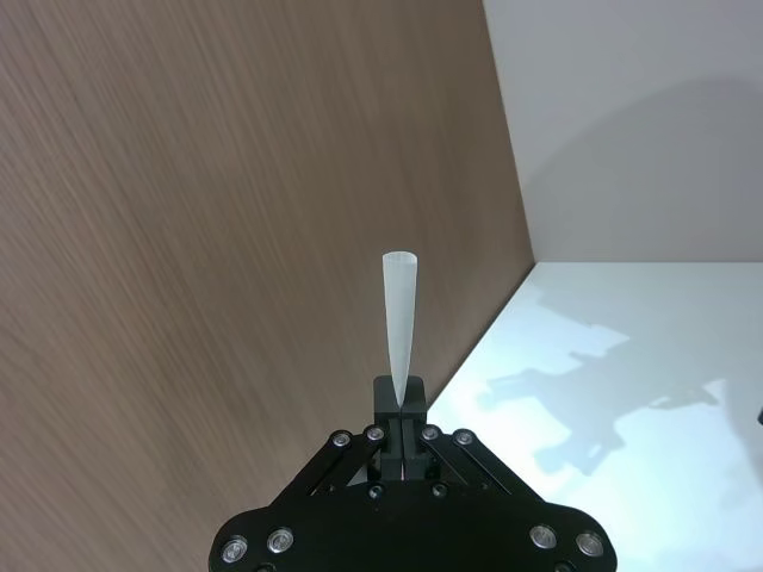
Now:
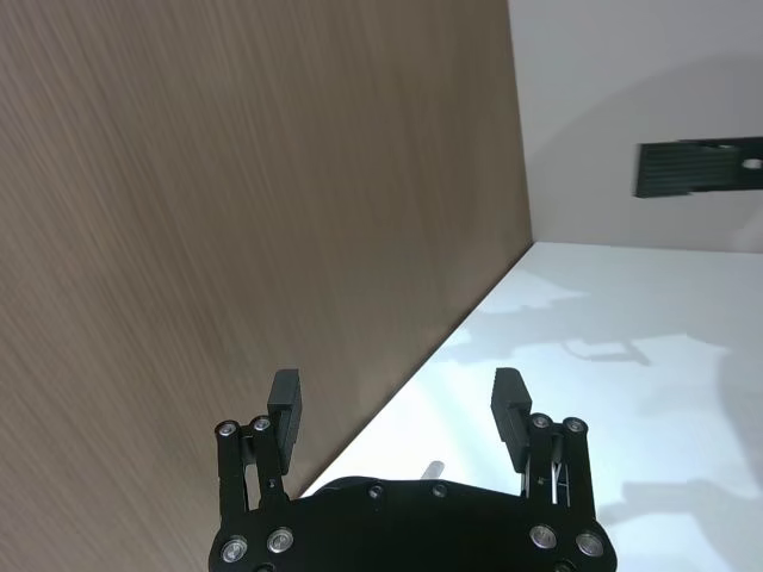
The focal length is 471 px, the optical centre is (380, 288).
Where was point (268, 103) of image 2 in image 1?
[273, 173]
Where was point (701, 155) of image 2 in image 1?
moved
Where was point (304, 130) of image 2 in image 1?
[308, 192]
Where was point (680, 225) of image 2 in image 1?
[678, 238]
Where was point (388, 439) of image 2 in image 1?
hidden
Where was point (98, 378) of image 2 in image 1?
[134, 453]
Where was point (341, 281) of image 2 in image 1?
[353, 329]
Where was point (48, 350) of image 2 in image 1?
[88, 434]
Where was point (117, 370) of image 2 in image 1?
[151, 442]
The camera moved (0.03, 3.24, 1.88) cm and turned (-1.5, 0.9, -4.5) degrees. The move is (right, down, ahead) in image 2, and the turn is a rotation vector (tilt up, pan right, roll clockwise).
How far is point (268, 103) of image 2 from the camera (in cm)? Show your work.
In image 1: (273, 173)
Lens distortion: small
With the camera's turn undone = (273, 173) rotated by (1.5, -0.9, 4.5) degrees = (274, 151)
Disparity in y = 151 - 103 = 48 px
Pixels from centre = 151 - 288 = -137 px
Depth = (focal length * move down - pixels from centre * move ahead) / disparity = (471 * 3.24 - (-137) * 1.88) / 48 = (1526.04 - (-257.56)) / 48 = 1783.6 / 48 = 37.2 cm
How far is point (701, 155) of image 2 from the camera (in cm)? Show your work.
In image 1: it moved, so can't triangulate
Estimated depth ~ 15.9 cm
